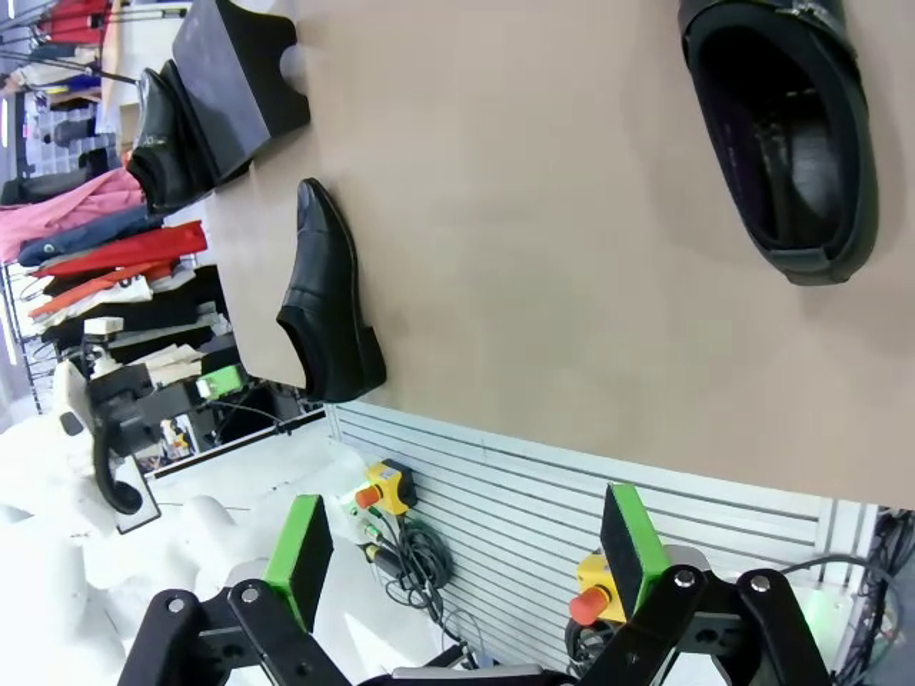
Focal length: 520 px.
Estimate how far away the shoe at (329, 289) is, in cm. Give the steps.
True span ~ 9.0 cm
Endpoints: (283, 301), (356, 283)
Apparent span = sqrt((356 - 283)**2 + (301 - 283)**2) = 75 px
Distance = focal length * true span / apparent span = 520 * 9.0 / 75 = 62.4 cm
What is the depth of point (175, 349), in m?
1.895
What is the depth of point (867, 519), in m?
0.357
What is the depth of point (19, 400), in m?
4.933
